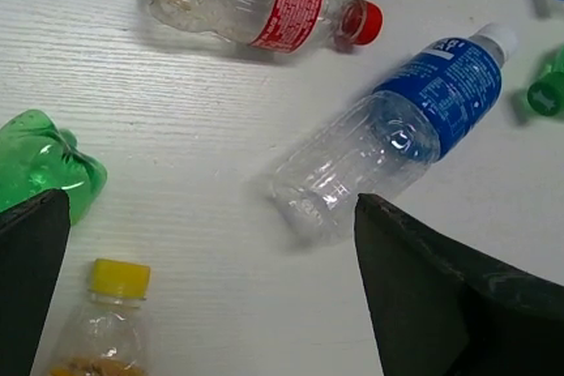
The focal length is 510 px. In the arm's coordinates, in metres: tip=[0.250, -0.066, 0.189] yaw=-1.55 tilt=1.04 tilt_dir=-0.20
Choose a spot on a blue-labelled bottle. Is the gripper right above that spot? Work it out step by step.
Blue-labelled bottle: at (404, 127)
Going straight down, the gripper lands at: (121, 204)
Gap right in the image: about 0.174 m
Gap up in the image: about 0.050 m
Image right, in the arm's axes = (cos(yaw), sin(yaw)) = (cos(-1.55), sin(-1.55)) = (0.021, -1.000)
Image up, in the arm's axes = (-sin(yaw), cos(yaw)) = (1.000, 0.021)
Move = gap right * image right + gap up * image up = 0.174 * (0.021, -1.000) + 0.050 * (1.000, 0.021) = (0.054, -0.173) m
New position = tip + move = (0.250, -0.066) + (0.054, -0.173) = (0.304, -0.239) m
Distance to move = sqrt(0.054^2 + (-0.173)^2) = 0.181 m
Lined up (within 0.02 m)? 0.181 >= 0.02, so no
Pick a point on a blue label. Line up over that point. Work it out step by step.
Blue label: at (453, 80)
Going straight down, the gripper lands at: (121, 204)
Gap right in the image: about 0.198 m
Gap up in the image: about 0.079 m
Image right, in the arm's axes = (cos(yaw), sin(yaw)) = (cos(-1.55), sin(-1.55)) = (0.021, -1.000)
Image up, in the arm's axes = (-sin(yaw), cos(yaw)) = (1.000, 0.021)
Move = gap right * image right + gap up * image up = 0.198 * (0.021, -1.000) + 0.079 * (1.000, 0.021) = (0.083, -0.196) m
New position = tip + move = (0.250, -0.066) + (0.083, -0.196) = (0.333, -0.262) m
Distance to move = sqrt(0.083^2 + (-0.196)^2) = 0.213 m
Already lined up (within 0.02 m)? 0.213 >= 0.02, so no
